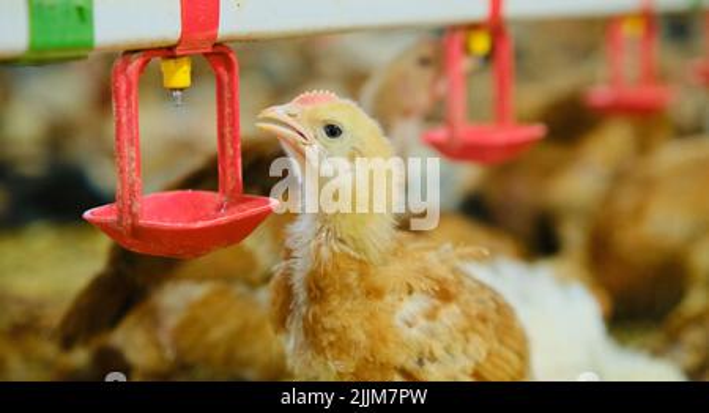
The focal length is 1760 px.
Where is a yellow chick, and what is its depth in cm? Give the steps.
Location: (375, 275)
Endpoints: (265, 111), (448, 379)
Size in pixels = √((448 − 265)² + (379 − 111)²) = 325 px
Actual size ≈ 13.5 cm
Distance = focal length × actual size ÷ size in pixels = 1760 × 13.5 ÷ 325 = 73.1 cm
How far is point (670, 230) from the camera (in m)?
1.078
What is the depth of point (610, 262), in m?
1.085
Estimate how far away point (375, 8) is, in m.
0.715
